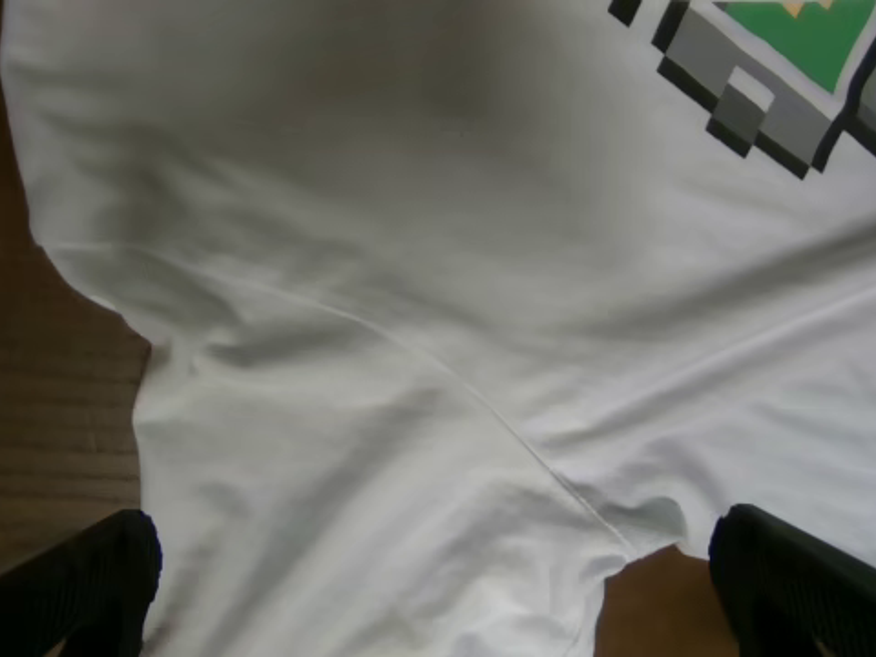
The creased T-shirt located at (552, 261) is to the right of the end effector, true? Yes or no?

Yes

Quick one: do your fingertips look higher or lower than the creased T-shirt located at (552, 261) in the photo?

Lower

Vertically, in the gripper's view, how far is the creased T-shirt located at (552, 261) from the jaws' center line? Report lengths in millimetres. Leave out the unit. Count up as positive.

+7

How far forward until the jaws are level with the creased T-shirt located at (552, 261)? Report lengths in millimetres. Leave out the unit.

113

